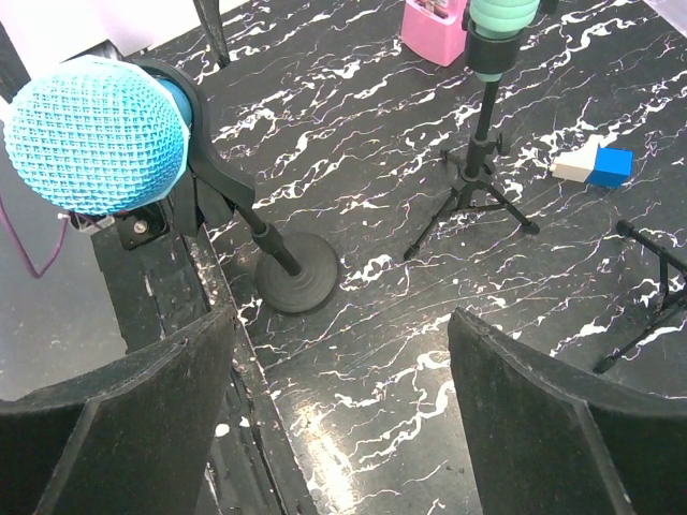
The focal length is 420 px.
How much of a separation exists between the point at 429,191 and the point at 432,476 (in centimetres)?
33.7

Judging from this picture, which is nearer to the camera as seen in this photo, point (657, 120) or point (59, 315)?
point (657, 120)

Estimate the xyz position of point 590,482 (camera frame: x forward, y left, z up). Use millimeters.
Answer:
(63, -38, -34)

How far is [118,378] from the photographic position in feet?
0.276

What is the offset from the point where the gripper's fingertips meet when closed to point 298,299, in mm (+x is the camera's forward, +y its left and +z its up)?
(366, 54, -27)

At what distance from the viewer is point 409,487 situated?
440 mm

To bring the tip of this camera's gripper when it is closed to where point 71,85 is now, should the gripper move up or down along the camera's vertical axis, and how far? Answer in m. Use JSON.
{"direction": "up", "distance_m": 0.069}

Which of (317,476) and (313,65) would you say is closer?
(317,476)

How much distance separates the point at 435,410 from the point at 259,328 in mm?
230

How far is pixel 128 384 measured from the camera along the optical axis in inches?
3.18

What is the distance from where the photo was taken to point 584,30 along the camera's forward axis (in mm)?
595

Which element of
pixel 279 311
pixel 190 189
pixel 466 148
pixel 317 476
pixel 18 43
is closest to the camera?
pixel 190 189

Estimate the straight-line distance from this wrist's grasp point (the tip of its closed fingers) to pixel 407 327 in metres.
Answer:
0.360

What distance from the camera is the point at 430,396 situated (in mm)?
467

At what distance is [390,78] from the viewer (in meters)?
0.619

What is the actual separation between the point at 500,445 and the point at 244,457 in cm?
44.8

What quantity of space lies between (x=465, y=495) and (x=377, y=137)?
0.450 metres

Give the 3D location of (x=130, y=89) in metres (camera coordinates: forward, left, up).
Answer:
(0.123, 0.063, 0.051)

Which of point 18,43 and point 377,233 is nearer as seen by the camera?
point 377,233

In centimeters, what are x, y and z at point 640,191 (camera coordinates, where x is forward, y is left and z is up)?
(50.7, -36.1, 8.6)

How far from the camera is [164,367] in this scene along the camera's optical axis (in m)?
0.092

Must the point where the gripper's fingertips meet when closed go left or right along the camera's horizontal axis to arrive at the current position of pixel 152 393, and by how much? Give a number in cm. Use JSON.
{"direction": "left", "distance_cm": 3.8}

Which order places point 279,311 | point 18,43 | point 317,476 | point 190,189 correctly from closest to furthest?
1. point 190,189
2. point 317,476
3. point 279,311
4. point 18,43

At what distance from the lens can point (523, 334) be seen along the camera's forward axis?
474 mm

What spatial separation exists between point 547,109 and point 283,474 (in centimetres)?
56.7

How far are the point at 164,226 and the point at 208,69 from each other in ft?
0.920

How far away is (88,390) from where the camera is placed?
0.251ft
